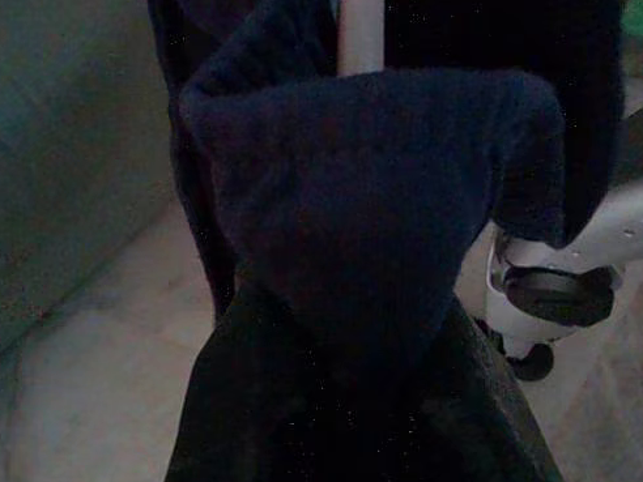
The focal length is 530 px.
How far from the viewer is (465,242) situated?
62 mm

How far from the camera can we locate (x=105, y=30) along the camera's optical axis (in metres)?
0.437

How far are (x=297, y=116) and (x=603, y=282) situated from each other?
39.2 centimetres

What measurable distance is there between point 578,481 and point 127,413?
563 millimetres

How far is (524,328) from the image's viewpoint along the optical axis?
0.507 meters

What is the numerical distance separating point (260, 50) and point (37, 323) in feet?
2.507

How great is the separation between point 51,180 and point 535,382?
2.021ft

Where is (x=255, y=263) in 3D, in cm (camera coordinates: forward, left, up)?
(6.2, 0.8, -0.3)

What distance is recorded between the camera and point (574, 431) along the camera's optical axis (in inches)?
26.45

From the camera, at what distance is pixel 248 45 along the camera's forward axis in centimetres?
7.0

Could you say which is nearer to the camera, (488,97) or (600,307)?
(488,97)

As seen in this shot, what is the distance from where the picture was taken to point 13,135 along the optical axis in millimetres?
422

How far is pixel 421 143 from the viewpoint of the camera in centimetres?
5.6

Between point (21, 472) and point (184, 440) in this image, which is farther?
point (21, 472)

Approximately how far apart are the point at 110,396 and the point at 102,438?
0.169ft

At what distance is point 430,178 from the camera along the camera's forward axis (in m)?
0.057

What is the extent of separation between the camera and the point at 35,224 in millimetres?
484

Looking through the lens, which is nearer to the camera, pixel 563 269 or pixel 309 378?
pixel 309 378

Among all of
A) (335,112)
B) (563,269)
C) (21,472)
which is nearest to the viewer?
(335,112)

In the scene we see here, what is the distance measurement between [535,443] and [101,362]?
0.730 m

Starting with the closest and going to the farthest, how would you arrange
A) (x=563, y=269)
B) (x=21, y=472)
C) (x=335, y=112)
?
(x=335, y=112), (x=563, y=269), (x=21, y=472)

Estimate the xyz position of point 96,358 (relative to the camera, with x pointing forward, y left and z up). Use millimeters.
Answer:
(705, 305, -159)

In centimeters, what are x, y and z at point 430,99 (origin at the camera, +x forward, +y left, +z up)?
(5.6, -1.2, 1.5)
